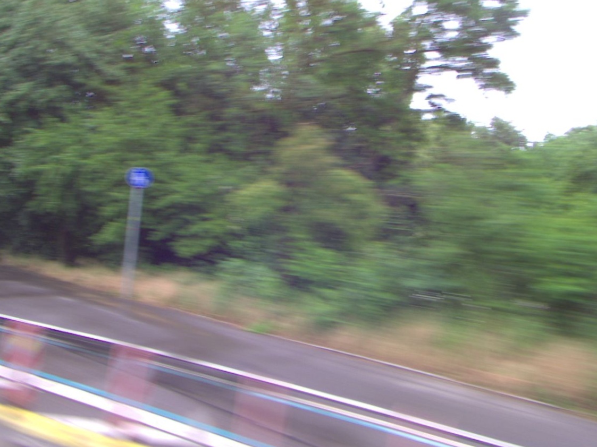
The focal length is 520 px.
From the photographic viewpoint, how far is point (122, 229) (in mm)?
12098

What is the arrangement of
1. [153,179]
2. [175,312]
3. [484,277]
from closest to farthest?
[484,277] → [175,312] → [153,179]

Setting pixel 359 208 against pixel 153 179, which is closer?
pixel 359 208

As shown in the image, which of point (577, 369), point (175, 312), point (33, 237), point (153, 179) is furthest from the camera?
point (33, 237)

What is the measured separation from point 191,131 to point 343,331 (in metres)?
7.71

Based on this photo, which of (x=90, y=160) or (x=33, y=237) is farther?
(x=33, y=237)

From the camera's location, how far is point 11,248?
18491 mm

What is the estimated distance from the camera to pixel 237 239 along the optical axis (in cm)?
1214

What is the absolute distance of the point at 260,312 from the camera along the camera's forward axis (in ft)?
31.6

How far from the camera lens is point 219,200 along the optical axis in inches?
488

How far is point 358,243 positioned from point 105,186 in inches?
223

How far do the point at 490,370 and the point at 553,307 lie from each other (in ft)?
7.05

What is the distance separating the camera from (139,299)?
11.4 meters

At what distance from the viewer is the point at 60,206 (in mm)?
13127

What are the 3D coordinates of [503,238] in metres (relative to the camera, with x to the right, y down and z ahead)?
(2.87, 0.21, 7.37)

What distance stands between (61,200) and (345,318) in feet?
26.7

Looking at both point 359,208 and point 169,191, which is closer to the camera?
point 359,208

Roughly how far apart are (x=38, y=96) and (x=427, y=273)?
1124cm

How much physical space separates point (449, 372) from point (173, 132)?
28.8 feet

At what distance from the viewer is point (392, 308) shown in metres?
8.94

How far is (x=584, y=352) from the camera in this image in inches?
266

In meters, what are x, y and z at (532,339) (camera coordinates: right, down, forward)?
(3.20, 1.53, 7.09)

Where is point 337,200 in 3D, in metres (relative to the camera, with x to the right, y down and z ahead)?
(0.83, -0.45, 11.18)
